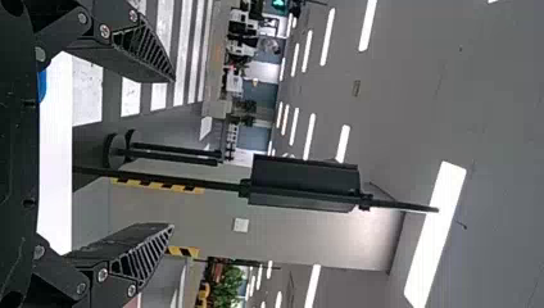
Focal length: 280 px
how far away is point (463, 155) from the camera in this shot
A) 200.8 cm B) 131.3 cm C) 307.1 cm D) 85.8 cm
A) 200.8 cm
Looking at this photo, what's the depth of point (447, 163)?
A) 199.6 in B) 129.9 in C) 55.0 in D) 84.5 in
D) 84.5 in
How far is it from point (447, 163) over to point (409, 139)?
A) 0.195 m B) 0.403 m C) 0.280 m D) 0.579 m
D) 0.579 m
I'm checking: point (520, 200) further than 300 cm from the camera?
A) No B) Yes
A) No
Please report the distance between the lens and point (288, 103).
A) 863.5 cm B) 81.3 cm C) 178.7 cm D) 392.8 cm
A) 863.5 cm
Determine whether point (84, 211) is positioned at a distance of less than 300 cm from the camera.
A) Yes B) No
A) Yes
